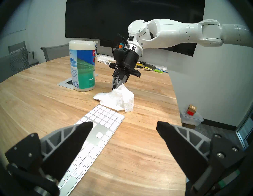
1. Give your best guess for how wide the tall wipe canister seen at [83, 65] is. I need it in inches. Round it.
It measures about 4 in.
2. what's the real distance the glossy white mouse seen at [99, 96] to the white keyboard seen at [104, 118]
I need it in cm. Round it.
Estimated: 13 cm.
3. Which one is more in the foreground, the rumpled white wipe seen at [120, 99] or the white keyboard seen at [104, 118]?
The white keyboard is in front.
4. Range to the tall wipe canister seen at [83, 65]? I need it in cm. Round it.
The tall wipe canister seen at [83, 65] sits about 38 cm away.
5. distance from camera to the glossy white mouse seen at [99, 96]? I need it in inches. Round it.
Maybe 16 in.
